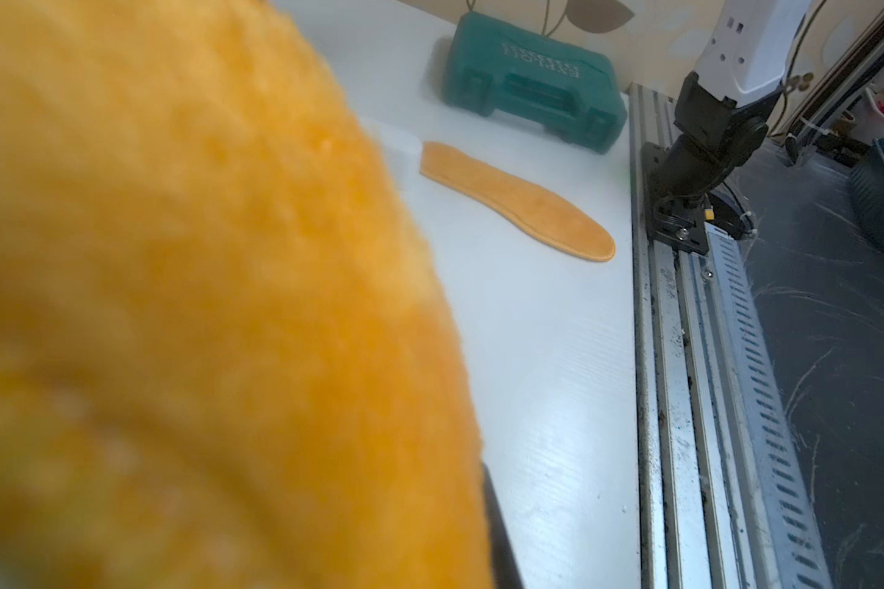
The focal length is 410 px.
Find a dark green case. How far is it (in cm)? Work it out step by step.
Pixel: (513, 71)
Edge pixels: (449, 54), (625, 110)
Apparent size = sqrt((625 - 449)^2 + (110 - 54)^2) = 185 px
True size ≈ 23.6 cm
Depth = focal length * true size / apparent size = 410 * 23.6 / 185 = 52.3 cm
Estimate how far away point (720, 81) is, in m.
0.40
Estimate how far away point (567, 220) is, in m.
0.44
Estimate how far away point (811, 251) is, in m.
0.52
